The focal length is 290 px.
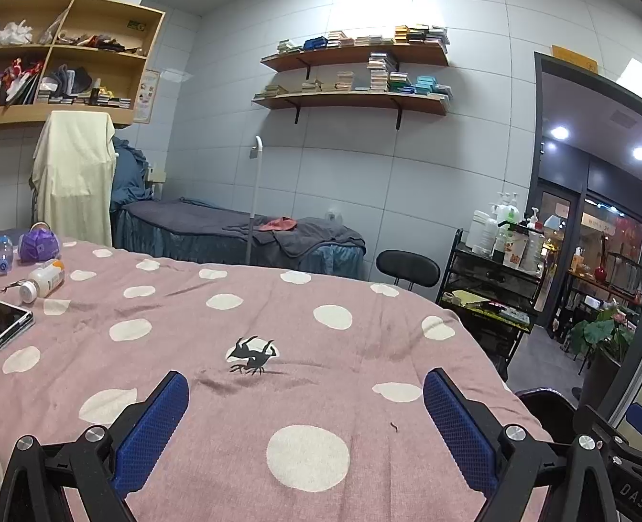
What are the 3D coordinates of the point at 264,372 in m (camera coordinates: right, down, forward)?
(-0.062, 0.122, 0.303)

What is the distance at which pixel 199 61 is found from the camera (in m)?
2.298

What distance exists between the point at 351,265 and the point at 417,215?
47.1 cm

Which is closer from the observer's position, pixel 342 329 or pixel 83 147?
pixel 342 329

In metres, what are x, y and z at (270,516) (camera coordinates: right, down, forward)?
(-0.032, 0.170, 0.139)

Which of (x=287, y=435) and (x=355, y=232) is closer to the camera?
(x=287, y=435)

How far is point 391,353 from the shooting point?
44.7 centimetres

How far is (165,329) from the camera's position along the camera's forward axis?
0.384 meters

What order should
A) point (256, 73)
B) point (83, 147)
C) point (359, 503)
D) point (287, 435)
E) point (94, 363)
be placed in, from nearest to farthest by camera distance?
point (359, 503)
point (287, 435)
point (94, 363)
point (83, 147)
point (256, 73)

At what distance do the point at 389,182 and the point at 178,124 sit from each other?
2.272 meters

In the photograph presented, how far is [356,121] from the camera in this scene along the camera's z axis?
157.4 centimetres

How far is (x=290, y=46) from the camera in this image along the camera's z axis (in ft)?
4.927

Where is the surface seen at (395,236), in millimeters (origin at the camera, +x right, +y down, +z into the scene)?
(395, -136, 1534)

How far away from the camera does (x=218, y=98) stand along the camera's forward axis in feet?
7.106

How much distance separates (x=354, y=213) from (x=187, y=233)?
90.0 centimetres

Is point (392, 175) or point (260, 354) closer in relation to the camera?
point (260, 354)

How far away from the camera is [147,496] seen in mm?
130

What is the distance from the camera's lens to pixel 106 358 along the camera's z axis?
0.284 m

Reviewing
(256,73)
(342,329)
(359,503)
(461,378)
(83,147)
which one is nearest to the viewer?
(359,503)

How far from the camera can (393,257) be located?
4.484ft

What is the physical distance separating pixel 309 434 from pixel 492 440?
0.197m

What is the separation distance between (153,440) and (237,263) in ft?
3.544

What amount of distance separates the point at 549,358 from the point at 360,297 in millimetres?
3285
